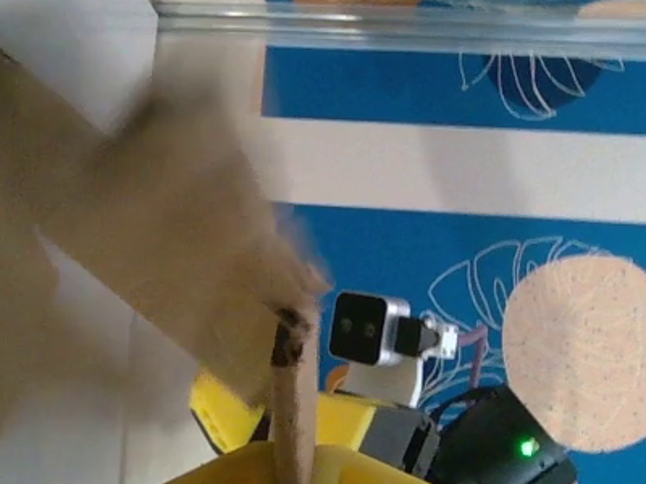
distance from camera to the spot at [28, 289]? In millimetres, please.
Estimated at 466 mm.
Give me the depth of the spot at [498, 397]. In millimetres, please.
It's roughly 396 mm from the lens.
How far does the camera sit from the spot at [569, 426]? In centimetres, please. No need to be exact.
It's 77 cm away.
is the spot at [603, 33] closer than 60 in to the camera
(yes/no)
yes
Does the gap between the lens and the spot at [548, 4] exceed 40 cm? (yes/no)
yes
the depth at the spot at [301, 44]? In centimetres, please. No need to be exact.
That's 83 cm.
